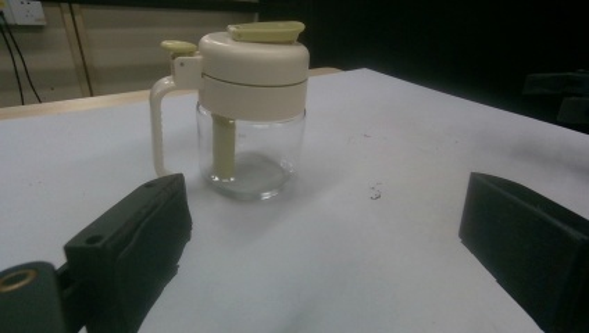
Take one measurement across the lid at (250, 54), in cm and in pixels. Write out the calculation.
Actual size ≈ 7.0 cm
Endpoints: (200, 54), (307, 54)
Size in the image = 307 - 200 = 107 px
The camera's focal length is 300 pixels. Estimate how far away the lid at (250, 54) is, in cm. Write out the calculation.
Distance = focal length × actual size / size in the image = 300 × 7.0 / 107 = 19.6 cm
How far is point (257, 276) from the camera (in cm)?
18.4
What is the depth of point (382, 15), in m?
0.912
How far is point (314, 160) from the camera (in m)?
0.313
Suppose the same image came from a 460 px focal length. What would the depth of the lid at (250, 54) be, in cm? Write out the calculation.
Distance = focal length × actual size / size in the image = 460 × 7.0 / 107 = 30.1 cm
